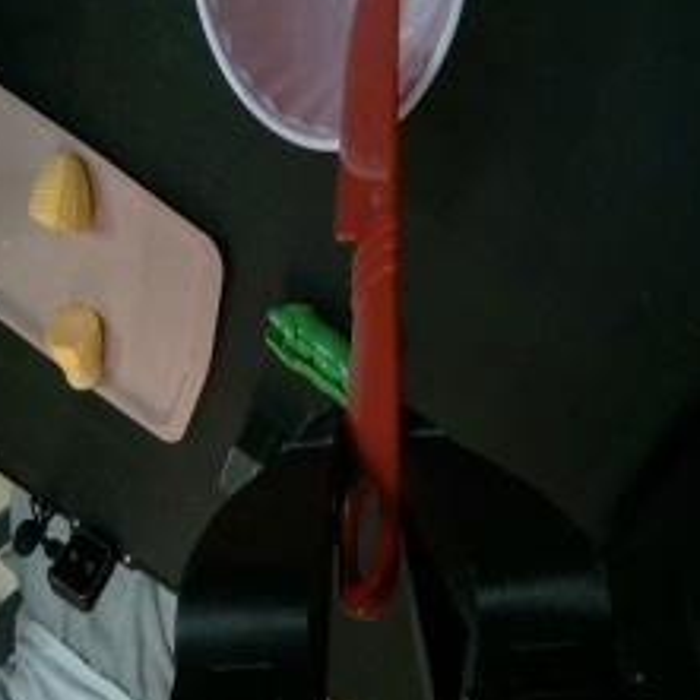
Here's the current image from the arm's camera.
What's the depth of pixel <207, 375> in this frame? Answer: about 14.9 in
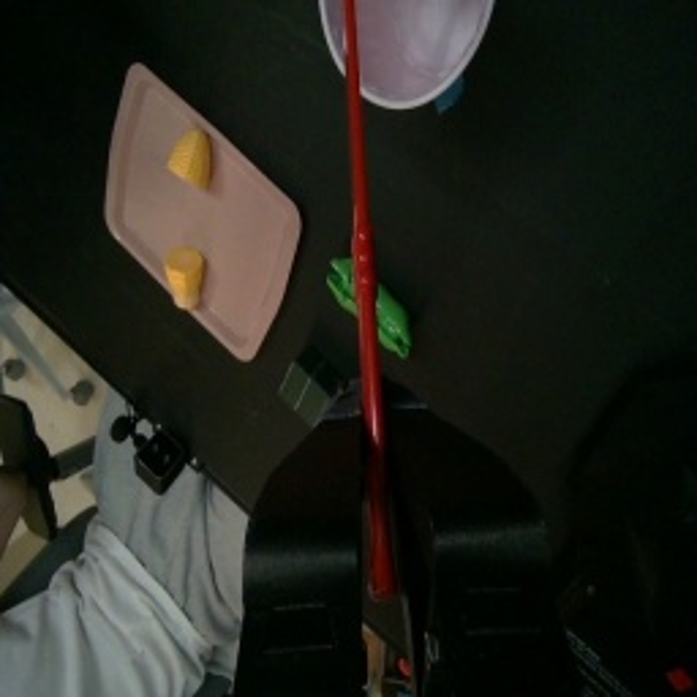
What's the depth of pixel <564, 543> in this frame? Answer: about 15.5 in
